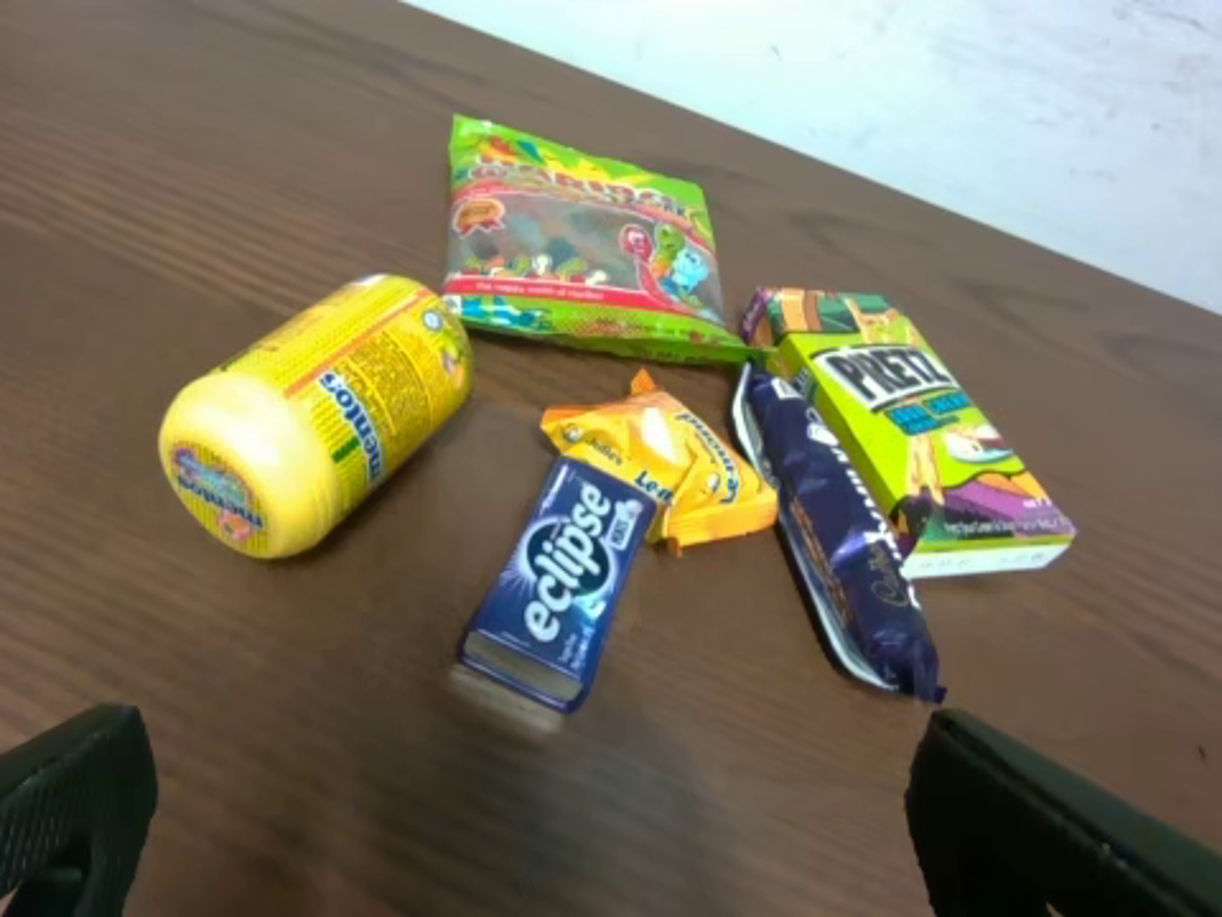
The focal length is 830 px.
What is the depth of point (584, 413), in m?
0.29
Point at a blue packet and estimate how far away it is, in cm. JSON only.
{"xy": [538, 627], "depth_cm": 23.6}
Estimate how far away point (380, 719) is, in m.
0.23
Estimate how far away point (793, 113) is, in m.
0.58
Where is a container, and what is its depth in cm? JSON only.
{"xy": [291, 431], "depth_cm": 22.1}
